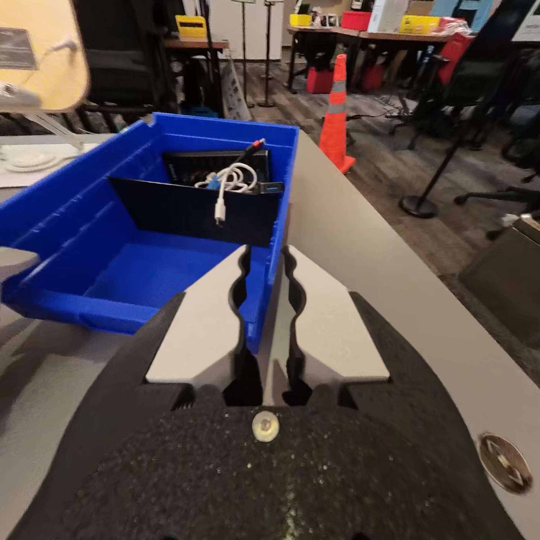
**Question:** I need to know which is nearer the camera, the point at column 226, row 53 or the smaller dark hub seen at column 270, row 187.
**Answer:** The smaller dark hub seen at column 270, row 187 is in front.

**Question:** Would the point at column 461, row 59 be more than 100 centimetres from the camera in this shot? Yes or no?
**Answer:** Yes

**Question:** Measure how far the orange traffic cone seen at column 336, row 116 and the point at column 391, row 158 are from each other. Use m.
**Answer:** approx 0.887 metres

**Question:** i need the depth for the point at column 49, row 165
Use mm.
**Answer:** Roughly 401 millimetres.

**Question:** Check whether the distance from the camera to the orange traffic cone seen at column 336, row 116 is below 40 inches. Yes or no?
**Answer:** No

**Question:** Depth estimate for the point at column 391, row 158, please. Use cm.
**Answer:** Roughly 210.3 centimetres.

